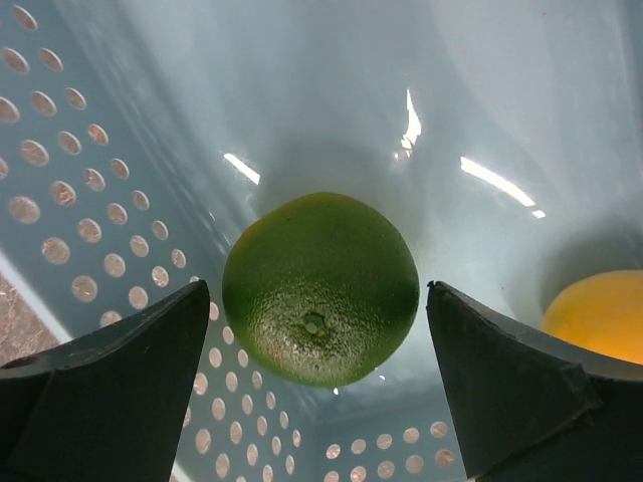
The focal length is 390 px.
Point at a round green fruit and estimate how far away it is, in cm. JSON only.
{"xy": [319, 289], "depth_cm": 13.0}
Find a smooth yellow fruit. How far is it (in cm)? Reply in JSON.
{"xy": [603, 316], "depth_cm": 13.6}
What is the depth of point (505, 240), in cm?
17.3
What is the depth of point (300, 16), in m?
0.147
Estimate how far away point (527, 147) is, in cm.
15.6
